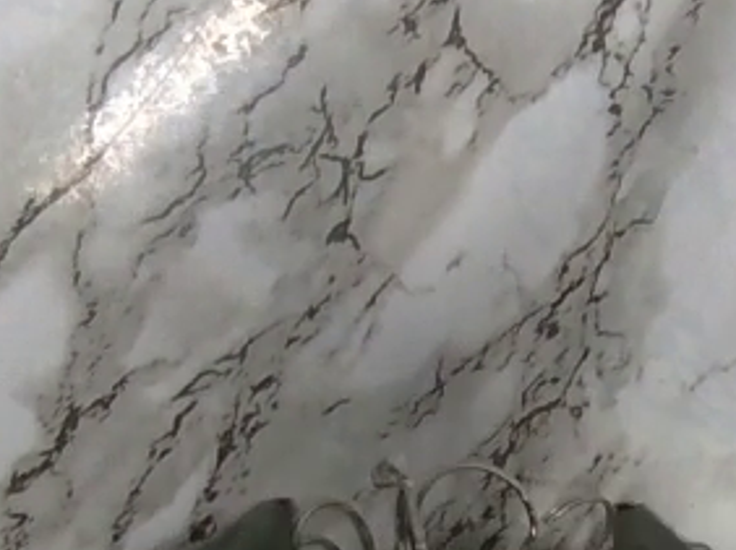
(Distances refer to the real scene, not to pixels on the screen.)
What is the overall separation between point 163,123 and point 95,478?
0.186 ft

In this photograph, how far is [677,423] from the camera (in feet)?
0.66

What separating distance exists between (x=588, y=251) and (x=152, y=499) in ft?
0.30

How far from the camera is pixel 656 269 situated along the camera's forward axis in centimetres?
20.0

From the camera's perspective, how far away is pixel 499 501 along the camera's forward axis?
186 millimetres

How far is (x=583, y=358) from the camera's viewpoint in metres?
0.19

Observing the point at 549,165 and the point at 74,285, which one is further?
the point at 549,165

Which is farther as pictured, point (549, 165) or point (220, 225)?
point (549, 165)

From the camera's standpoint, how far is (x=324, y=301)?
17.7cm

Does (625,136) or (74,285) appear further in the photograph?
(625,136)

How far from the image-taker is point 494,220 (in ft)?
0.62

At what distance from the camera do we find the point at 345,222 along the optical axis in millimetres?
179

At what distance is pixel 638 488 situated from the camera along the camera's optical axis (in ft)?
0.64

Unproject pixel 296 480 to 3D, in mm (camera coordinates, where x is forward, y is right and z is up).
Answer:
(173, -12, -35)

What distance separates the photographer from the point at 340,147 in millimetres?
180

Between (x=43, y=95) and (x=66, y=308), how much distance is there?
32mm

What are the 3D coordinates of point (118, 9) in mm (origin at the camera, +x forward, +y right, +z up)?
(169, -38, 40)

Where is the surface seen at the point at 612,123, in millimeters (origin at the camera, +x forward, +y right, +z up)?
(198, 47, 29)

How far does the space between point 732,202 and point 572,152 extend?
0.04m

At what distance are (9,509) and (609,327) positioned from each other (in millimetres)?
111

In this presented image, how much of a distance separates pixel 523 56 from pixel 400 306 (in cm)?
5.3
